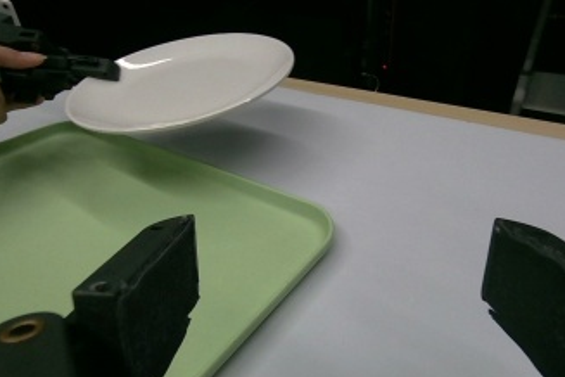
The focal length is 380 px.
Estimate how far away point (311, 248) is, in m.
0.26
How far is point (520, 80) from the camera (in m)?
1.17
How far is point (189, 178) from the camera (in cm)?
33.5
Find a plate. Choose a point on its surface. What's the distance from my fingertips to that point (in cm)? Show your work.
Where the fingertips would meet: pixel (333, 229), depth ≈ 11.2 cm
Plate: pixel (190, 78), depth ≈ 37.3 cm
Ahead = object depth − fingertip depth = 37.3 − 11.2 = 26.1 cm
Right of the fingertips ≈ -12.1 cm
Down from the fingertips ≈ -13.4 cm
Straight-line distance = √(ahead² + right² + down²) = √(26.1² + (-12.1)² + (-13.4)²) = 31.7 cm
